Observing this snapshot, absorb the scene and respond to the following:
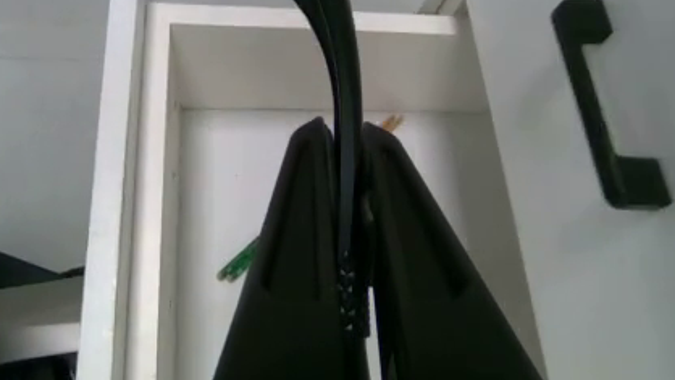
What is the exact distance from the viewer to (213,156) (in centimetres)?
50.0

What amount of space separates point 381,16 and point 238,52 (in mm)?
122

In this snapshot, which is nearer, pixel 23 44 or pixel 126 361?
pixel 126 361

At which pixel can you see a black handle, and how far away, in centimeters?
(588,99), 24.9 centimeters

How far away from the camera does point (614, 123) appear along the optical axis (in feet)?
0.84

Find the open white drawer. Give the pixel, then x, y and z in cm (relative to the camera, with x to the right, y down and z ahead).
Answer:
(126, 154), at (-13.0, -2.2, 31.6)

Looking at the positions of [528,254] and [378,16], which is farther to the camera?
[378,16]

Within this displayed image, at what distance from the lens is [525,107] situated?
0.33m

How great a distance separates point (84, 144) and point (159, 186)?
61.1cm

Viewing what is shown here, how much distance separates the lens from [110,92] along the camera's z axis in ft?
1.05

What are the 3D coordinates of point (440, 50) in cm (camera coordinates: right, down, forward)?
(8.7, -12.0, 44.9)

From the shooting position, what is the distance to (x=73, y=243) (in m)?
0.82

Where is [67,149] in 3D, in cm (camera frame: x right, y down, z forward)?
(-46.3, -6.9, 86.6)

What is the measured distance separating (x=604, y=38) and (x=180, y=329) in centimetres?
38.4

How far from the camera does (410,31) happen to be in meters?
0.42

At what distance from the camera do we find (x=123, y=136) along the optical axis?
31.6 centimetres

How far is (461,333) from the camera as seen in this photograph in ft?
0.25

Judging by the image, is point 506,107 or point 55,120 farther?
point 55,120

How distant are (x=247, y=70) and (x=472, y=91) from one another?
223 mm
